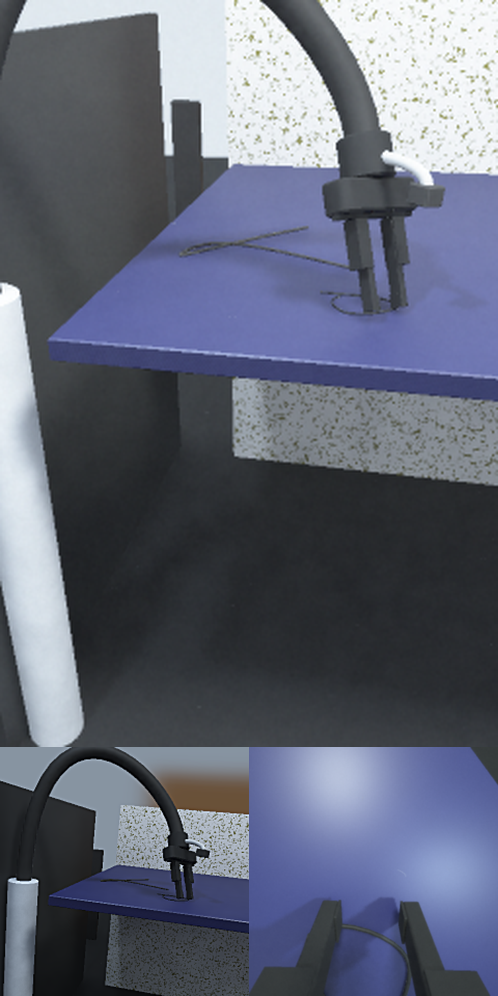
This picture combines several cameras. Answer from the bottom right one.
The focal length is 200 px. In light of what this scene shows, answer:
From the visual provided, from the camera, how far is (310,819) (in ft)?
0.444

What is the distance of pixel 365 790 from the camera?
0.141 metres

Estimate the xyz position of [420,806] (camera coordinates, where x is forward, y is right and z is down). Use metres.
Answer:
(0.147, 0.034, -0.047)

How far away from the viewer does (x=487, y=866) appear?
156 mm

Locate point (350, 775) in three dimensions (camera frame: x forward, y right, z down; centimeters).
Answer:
(13.9, -1.6, -6.7)

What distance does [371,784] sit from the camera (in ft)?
0.464

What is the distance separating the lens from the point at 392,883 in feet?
0.474

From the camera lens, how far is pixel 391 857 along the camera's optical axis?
144 millimetres

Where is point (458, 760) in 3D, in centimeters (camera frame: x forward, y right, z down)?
(15.1, 6.3, -8.3)

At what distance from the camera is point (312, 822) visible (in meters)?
0.136

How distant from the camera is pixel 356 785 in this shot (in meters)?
0.140

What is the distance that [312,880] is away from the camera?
0.446 feet

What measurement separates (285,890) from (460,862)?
0.418ft
